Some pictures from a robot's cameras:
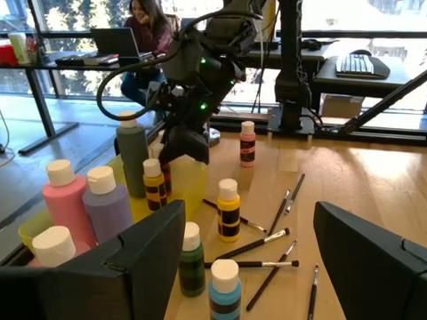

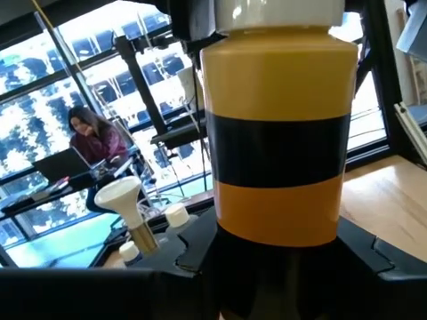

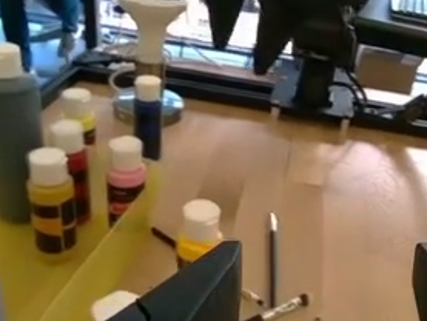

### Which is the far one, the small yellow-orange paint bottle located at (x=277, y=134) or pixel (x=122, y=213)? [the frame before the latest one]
Probably pixel (x=122, y=213).

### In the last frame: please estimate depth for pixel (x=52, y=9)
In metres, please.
It's roughly 2.51 meters from the lens.

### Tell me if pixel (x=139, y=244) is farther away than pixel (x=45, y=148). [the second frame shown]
Nope.

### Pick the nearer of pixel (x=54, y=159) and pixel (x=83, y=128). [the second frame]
Closer: pixel (x=54, y=159)

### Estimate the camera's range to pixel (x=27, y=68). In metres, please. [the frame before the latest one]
The depth is 3.14 meters.

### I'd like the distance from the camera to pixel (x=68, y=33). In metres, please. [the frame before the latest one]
Around 3.04 meters.

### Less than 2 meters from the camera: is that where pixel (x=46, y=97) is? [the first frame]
Nope.

